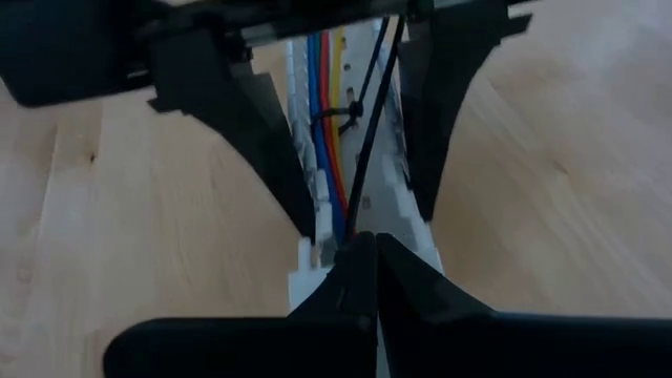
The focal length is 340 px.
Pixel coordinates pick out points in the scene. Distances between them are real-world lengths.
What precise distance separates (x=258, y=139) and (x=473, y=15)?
0.08 m

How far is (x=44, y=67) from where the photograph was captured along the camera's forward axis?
0.09 meters

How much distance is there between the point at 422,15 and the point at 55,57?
10.1 centimetres

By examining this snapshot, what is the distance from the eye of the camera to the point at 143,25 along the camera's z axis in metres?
0.09

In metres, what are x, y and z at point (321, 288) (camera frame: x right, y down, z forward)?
(-0.004, 0.020, 0.070)

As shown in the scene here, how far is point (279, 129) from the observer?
126 millimetres

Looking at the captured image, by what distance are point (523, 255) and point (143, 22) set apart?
0.17 metres

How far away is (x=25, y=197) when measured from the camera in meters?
0.24

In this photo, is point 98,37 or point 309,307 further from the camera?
point 98,37

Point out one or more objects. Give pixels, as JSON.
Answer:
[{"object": "cables", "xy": [324, 96]}, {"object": "ziptie", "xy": [370, 125]}]

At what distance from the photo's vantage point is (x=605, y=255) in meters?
0.15

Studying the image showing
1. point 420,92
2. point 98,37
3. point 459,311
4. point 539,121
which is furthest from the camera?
point 539,121

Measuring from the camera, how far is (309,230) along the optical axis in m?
0.14

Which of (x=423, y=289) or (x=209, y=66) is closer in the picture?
(x=423, y=289)

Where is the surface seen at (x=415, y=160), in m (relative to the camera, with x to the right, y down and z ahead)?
(0.028, -0.011, 0.127)

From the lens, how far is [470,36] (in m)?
0.10

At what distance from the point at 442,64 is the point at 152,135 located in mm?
216

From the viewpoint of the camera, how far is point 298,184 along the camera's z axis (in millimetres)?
132
